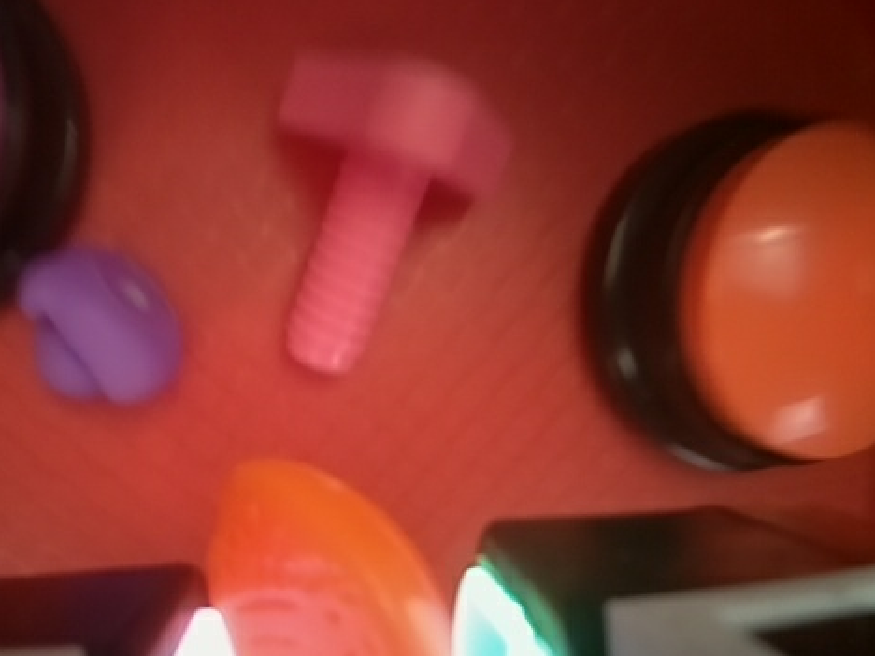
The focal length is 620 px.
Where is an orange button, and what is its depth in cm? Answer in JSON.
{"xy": [816, 268], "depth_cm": 12.1}
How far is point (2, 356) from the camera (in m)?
0.134
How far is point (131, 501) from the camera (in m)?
0.144
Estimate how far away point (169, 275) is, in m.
0.136
